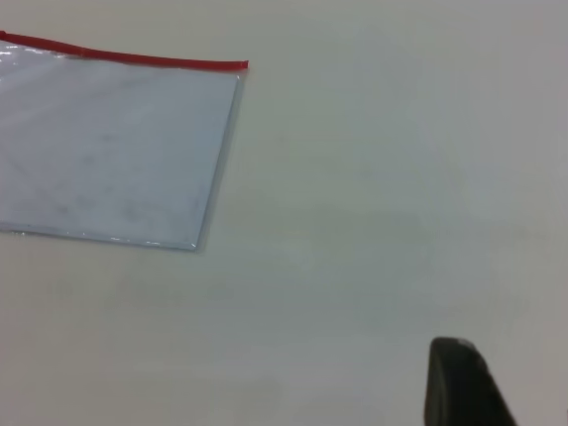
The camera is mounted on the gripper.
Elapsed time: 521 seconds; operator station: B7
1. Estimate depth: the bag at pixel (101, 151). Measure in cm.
About 57.4 cm.
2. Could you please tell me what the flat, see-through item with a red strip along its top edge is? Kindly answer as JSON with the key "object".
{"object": "clear plastic pouch"}
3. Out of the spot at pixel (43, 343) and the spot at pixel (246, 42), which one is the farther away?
The spot at pixel (246, 42).
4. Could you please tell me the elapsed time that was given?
521 seconds
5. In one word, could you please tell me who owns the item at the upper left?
Unknown
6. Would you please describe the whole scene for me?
A clear plastic pouch with a red strip along one edge lies flat on a pale, mostly empty surface, towards the upper left. A dark object, possibly part of the gripper, pokes into view at the lower right.
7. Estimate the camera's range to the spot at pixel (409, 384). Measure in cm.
About 45.6 cm.
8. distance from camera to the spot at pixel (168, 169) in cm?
About 56.2 cm.
